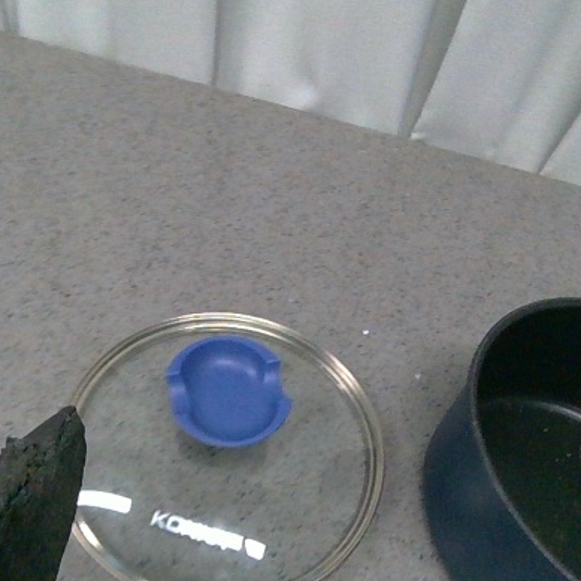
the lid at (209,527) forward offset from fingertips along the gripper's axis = 117 millimeters
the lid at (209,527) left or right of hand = left
